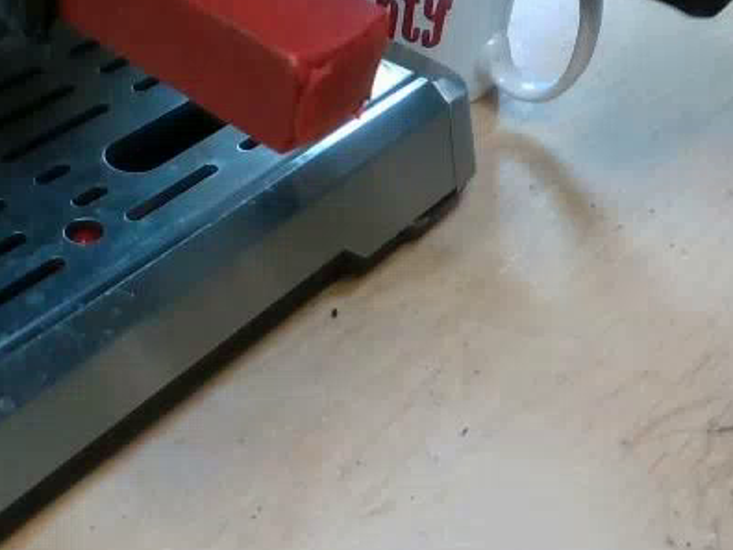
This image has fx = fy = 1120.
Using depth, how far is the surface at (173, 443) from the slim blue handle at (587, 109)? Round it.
I'd need a view that shows the slim blue handle, and this one doesn't.
Find the depth of the wooden table at (630, 365). Round it.
approximately 15 inches
